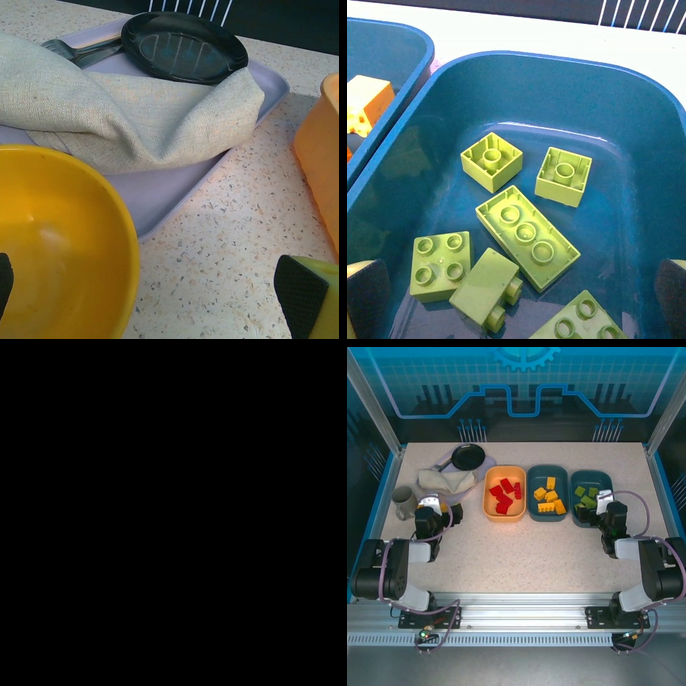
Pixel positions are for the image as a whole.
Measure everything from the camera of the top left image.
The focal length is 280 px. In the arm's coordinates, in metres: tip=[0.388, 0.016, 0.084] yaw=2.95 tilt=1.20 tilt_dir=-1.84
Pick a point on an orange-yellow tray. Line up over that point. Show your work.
Orange-yellow tray: at (337, 162)
Spot straight below the gripper: (132, 291)
Gap right in the image ≈ 0.148 m
Gap up in the image ≈ 0.098 m
Image right, in the arm's axes = (cos(yaw), sin(yaw)) = (cos(2.95), sin(2.95)) = (-0.982, 0.190)
Image up, in the arm's axes = (-sin(yaw), cos(yaw)) = (-0.190, -0.982)
Move = gap right × image right + gap up × image up = 0.148 × (-0.982, 0.190) + 0.098 × (-0.190, -0.982) = (-0.164, -0.068) m
Goal = tip + move = (0.388, 0.016) + (-0.164, -0.068) = (0.224, -0.052) m
Distance to move = √((-0.164)² + (-0.068)²) = 0.178 m
Lined up before moving (within 0.02 m)? 0.178 ≥ 0.02, so no
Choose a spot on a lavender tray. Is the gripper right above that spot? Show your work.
Lavender tray: at (174, 194)
Spot straight below the gripper: (132, 291)
Gap right in the image ≈ 0.036 m
Gap up in the image ≈ 0.083 m
Image right, in the arm's axes = (cos(yaw), sin(yaw)) = (cos(2.95), sin(2.95)) = (-0.982, 0.190)
Image up, in the arm's axes = (-sin(yaw), cos(yaw)) = (-0.190, -0.982)
Move = gap right × image right + gap up × image up = 0.036 × (-0.982, 0.190) + 0.083 × (-0.190, -0.982) = (-0.051, -0.075) m
Goal = tip + move = (0.388, 0.016) + (-0.051, -0.075) = (0.337, -0.059) m
Distance to move = √((-0.051)² + (-0.075)²) = 0.091 m
Lined up (within 0.02 m)? 0.091 ≥ 0.02, so no
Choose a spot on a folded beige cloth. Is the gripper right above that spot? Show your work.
Folded beige cloth: at (97, 106)
Spot straight below the gripper: (132, 291)
Gap right in the image ≈ -0.027 m
Gap up in the image ≈ 0.119 m
Image right, in the arm's axes = (cos(yaw), sin(yaw)) = (cos(2.95), sin(2.95)) = (-0.982, 0.190)
Image up, in the arm's axes = (-sin(yaw), cos(yaw)) = (-0.190, -0.982)
Move = gap right × image right + gap up × image up = -0.027 × (-0.982, 0.190) + 0.119 × (-0.190, -0.982) = (0.004, -0.122) m
Goal = tip + move = (0.388, 0.016) + (0.004, -0.122) = (0.392, -0.106) m
Distance to move = √(0.004² + (-0.122)²) = 0.122 m
Lined up (within 0.02 m)? 0.122 ≥ 0.02, so no
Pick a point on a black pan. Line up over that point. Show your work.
Black pan: at (185, 45)
Spot straight below the gripper: (132, 291)
Gap right in the image ≈ 0.062 m
Gap up in the image ≈ 0.300 m
Image right, in the arm's axes = (cos(yaw), sin(yaw)) = (cos(2.95), sin(2.95)) = (-0.982, 0.190)
Image up, in the arm's axes = (-sin(yaw), cos(yaw)) = (-0.190, -0.982)
Move = gap right × image right + gap up × image up = 0.062 × (-0.982, 0.190) + 0.300 × (-0.190, -0.982) = (-0.118, -0.283) m
Goal = tip + move = (0.388, 0.016) + (-0.118, -0.283) = (0.270, -0.267) m
Distance to move = √((-0.118)² + (-0.283)²) = 0.307 m
Lined up before moving (within 0.02 m)? 0.307 ≥ 0.02, so no
